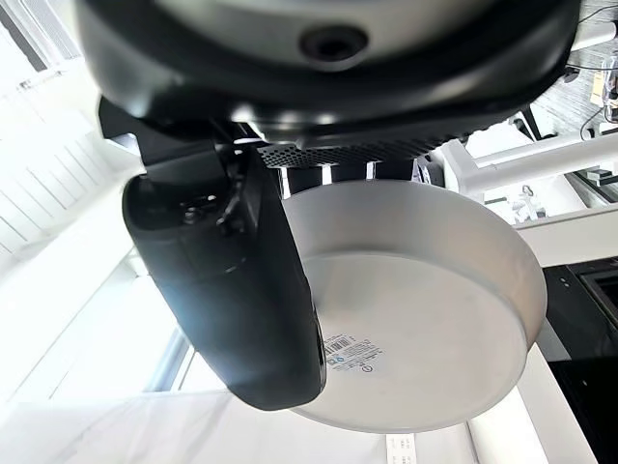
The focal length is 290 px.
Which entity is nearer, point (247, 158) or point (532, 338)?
point (247, 158)

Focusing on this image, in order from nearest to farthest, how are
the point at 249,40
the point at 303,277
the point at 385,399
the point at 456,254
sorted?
1. the point at 249,40
2. the point at 303,277
3. the point at 456,254
4. the point at 385,399

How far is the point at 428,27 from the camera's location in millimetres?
40

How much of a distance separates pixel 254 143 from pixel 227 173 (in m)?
0.016

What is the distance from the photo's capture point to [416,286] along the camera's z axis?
0.104 meters

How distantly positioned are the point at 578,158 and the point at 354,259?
68.3 cm

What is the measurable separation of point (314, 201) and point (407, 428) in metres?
0.153

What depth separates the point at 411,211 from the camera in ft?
0.348

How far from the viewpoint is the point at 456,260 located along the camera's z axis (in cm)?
9.9

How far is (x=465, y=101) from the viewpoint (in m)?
0.046

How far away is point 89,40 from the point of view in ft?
0.140

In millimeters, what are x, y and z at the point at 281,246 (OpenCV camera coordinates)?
(-6, 1, 64)

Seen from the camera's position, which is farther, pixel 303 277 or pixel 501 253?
pixel 501 253

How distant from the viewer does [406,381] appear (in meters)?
0.140

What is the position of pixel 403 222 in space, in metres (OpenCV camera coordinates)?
(0.034, -0.007, 0.104)

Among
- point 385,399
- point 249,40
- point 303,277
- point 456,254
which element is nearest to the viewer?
point 249,40

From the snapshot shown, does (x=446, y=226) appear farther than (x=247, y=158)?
Yes

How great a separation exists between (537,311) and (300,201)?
10.5 cm

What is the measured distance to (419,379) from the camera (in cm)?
13.7

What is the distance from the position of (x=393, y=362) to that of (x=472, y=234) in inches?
2.60

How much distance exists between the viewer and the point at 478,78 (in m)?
0.043

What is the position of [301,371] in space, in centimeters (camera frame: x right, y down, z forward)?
(-0.2, 3.4, 7.7)

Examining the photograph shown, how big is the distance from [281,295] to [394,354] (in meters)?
0.086
